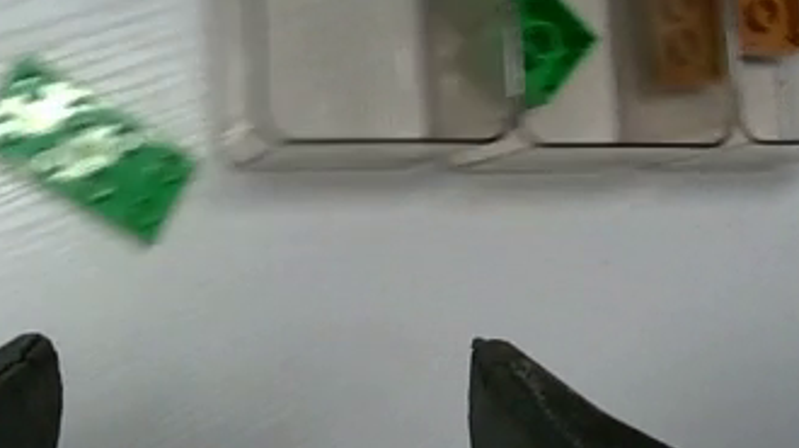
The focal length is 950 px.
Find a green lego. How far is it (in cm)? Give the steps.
Pixel: (47, 124)
Endpoints: (60, 189), (109, 108)
Size in pixels = √((109 - 60)² + (189 - 108)²) = 95 px
Physical size ≈ 2.9 cm
Depth = focal length · physical size / size in pixels = 950 · 2.9 / 95 = 29.0 cm
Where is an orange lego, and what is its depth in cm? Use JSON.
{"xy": [773, 15], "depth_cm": 34.7}
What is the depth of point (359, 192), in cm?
31.9
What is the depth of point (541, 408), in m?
0.11
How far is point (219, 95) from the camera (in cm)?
30.6
